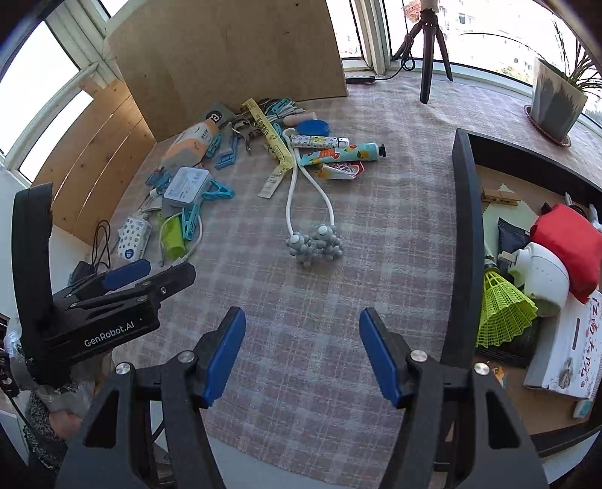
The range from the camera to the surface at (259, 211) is 0.295 m.
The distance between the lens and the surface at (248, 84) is 0.378 m.
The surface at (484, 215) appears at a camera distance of 0.202 m.
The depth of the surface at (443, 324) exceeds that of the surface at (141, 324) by 0.076 m.
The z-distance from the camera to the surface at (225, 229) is 0.300 m.
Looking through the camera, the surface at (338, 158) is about 0.275 m away.
